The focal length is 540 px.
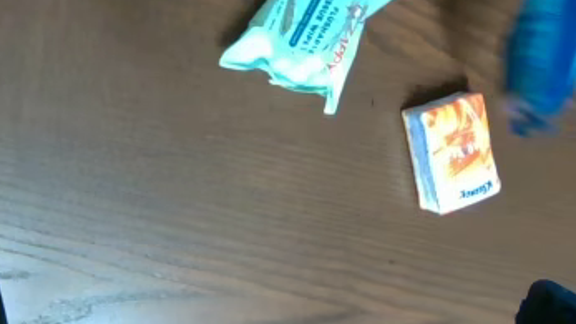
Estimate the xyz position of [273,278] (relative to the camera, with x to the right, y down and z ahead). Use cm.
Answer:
(-1.1, 7.7, 36.8)

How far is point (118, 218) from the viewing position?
0.327 meters

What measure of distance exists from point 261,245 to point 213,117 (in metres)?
0.091

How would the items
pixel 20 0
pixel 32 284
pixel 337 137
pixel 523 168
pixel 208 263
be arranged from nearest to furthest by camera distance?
pixel 20 0
pixel 32 284
pixel 208 263
pixel 337 137
pixel 523 168

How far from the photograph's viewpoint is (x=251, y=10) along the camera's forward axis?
34.0cm

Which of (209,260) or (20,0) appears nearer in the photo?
(20,0)

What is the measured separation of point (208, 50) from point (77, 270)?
0.155 metres

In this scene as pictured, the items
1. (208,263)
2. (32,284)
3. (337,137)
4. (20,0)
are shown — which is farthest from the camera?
(337,137)

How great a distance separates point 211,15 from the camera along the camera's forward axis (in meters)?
0.331

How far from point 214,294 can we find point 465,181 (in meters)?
0.185

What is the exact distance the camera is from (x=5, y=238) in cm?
30.5

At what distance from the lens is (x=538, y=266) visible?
450 millimetres

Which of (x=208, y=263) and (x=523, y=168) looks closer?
(x=208, y=263)

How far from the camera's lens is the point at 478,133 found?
1.236ft

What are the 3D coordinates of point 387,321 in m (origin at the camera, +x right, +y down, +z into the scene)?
(0.071, 0.114, 0.404)

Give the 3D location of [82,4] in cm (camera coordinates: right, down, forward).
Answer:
(-12.1, -9.2, 30.3)

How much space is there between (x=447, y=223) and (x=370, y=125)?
0.324 feet

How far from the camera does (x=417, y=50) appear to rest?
0.387 metres

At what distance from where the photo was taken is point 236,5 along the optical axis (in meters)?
0.336

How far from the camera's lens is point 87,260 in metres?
0.323

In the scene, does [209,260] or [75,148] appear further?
[209,260]

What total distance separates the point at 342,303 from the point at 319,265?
0.112 ft

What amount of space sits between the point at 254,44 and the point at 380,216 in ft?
0.521
